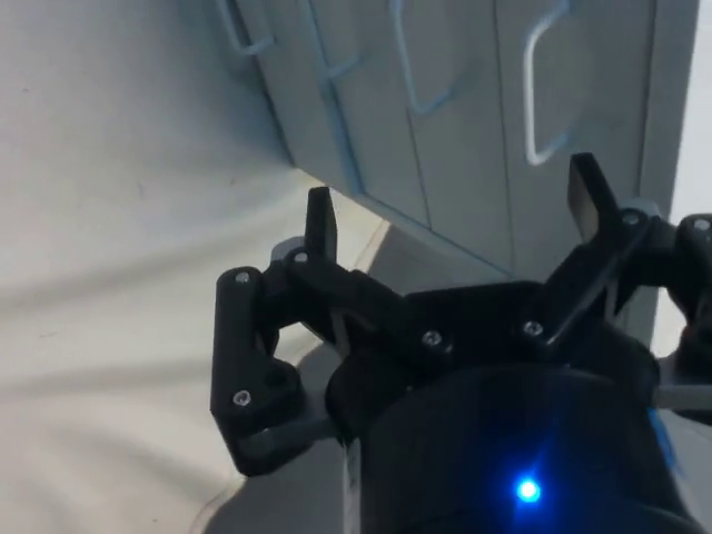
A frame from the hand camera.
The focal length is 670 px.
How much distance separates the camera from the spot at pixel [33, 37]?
16.5 inches
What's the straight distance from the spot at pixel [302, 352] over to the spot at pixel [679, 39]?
20.5 inches
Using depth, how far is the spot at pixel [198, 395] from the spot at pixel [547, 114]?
17.7 inches
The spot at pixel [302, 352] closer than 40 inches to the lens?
Yep
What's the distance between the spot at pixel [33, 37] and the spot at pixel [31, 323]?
8.0 inches
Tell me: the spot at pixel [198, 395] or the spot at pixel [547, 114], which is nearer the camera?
The spot at pixel [547, 114]
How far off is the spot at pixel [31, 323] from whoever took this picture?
19.7 inches
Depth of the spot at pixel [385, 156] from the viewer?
18.3 inches
